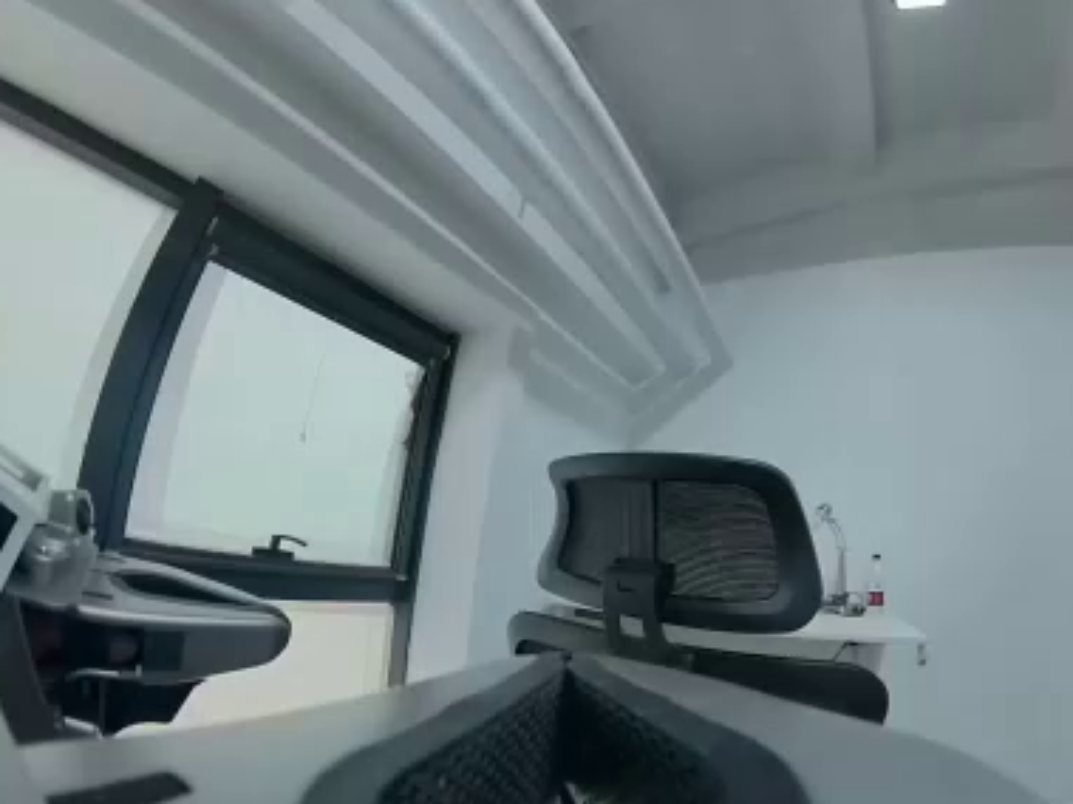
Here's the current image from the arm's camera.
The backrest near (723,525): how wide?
17.3cm
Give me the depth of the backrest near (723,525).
42.3cm
